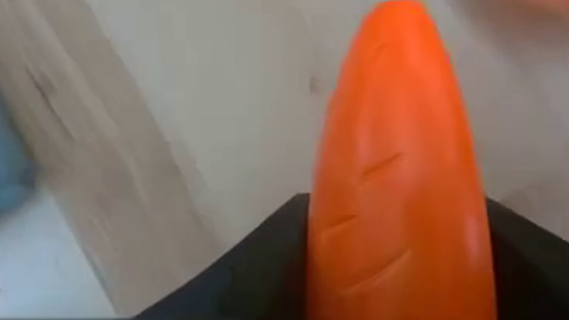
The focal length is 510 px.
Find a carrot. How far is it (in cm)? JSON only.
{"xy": [401, 308], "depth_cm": 7.2}
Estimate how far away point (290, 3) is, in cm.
14.0
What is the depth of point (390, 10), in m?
0.09
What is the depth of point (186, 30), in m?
0.14
